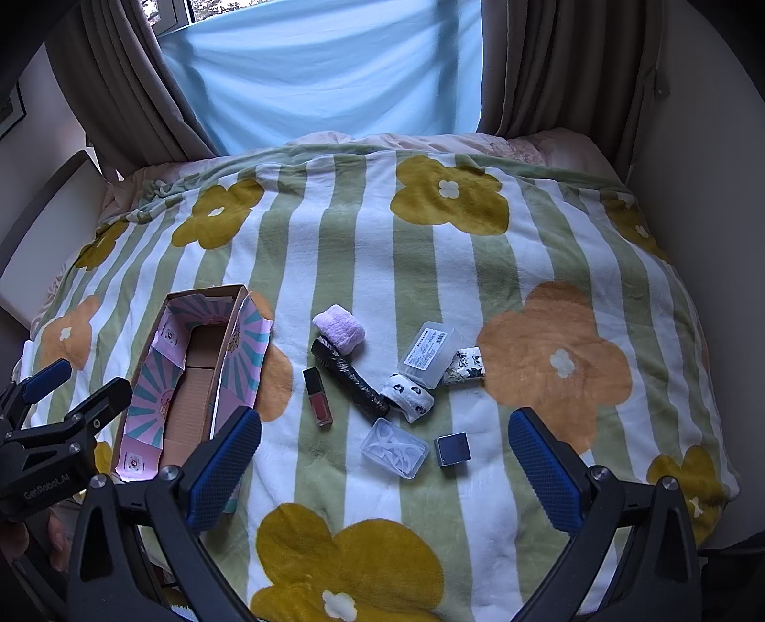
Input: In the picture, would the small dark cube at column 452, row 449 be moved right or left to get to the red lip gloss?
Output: left
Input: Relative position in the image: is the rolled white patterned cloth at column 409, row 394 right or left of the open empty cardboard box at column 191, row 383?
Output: right
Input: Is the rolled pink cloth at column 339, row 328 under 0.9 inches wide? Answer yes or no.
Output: no
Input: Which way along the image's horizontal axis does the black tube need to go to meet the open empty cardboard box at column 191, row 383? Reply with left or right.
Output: left
